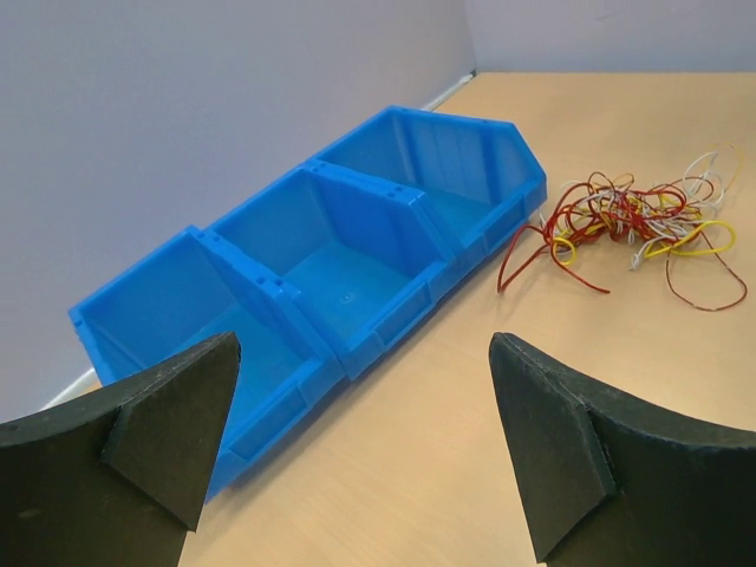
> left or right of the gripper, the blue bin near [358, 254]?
Left.
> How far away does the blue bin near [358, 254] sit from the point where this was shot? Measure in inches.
22.9 in.
